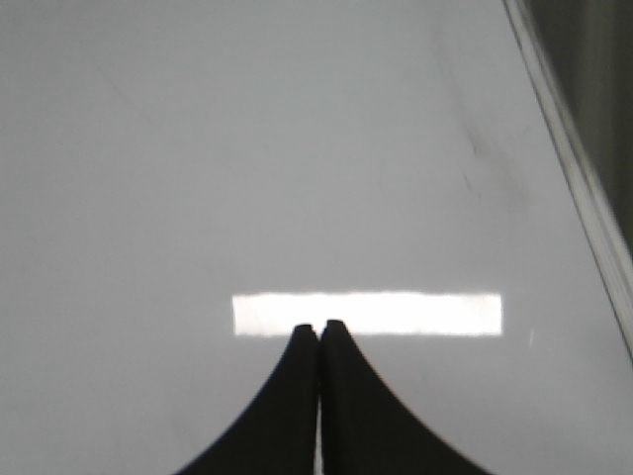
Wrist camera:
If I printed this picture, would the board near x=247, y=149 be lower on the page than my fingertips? No.
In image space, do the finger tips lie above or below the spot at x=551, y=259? The finger tips appear below the spot at x=551, y=259 in the picture.
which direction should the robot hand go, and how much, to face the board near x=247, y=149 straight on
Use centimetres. Move 4.4 centimeters left and 0.9 centimeters up.
